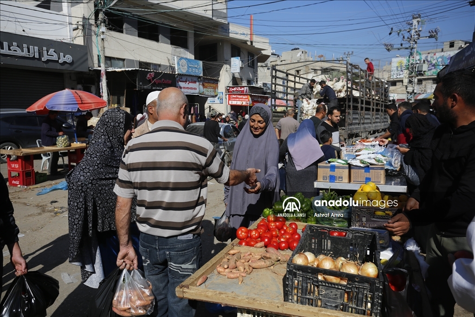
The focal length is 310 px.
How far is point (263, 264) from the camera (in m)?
2.480
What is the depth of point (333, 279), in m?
1.997
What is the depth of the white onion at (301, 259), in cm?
220.3
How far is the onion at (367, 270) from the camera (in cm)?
207.2
